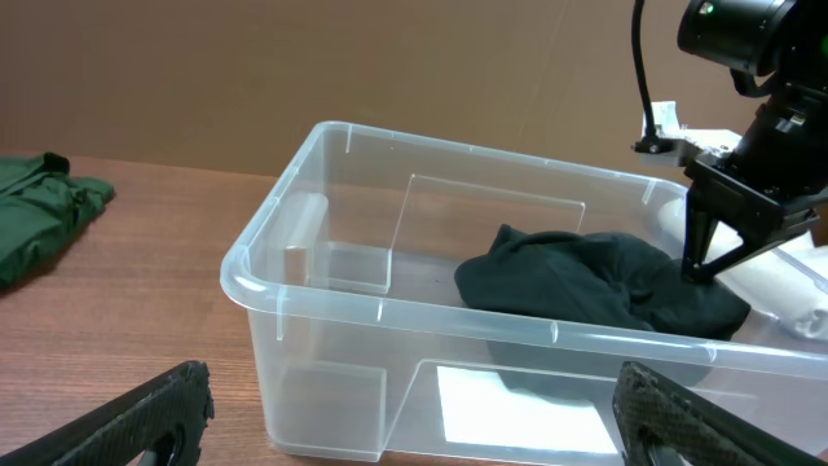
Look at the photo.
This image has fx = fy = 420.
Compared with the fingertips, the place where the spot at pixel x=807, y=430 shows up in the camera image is lower.
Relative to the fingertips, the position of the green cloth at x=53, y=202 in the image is higher.
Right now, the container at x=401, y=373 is 0.127 metres from the gripper tips.
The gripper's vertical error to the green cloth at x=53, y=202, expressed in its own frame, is 0.069 metres down.
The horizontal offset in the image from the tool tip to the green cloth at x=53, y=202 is 0.331 metres to the left.
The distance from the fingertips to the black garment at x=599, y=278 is 0.325 metres.
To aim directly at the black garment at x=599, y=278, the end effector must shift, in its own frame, down.
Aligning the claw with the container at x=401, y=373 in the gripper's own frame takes 0.007 metres to the left and 0.088 metres down.
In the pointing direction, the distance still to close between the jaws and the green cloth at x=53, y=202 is 0.281 metres.
